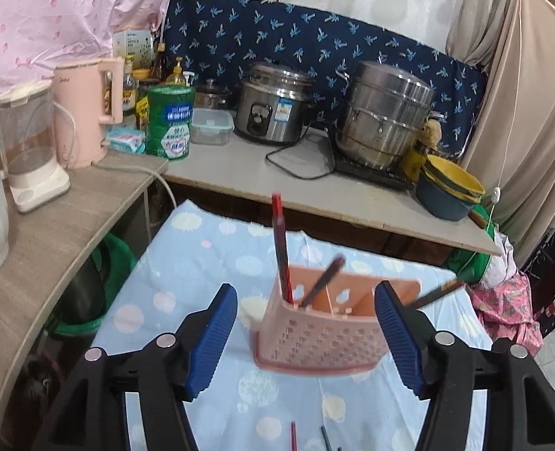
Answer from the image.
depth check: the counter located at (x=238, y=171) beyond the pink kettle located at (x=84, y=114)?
Yes

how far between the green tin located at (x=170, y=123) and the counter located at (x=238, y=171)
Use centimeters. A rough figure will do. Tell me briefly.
They're about 22 centimeters apart.

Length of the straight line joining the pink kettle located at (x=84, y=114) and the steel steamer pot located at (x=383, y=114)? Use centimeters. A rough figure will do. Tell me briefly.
About 78 centimeters apart.

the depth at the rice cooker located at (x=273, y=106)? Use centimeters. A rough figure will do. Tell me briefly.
About 78 centimeters.

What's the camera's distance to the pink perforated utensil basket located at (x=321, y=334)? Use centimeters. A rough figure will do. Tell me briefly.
Looks like 27 centimeters.

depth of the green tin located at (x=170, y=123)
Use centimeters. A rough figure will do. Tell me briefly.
The green tin located at (x=170, y=123) sits about 59 centimeters away.

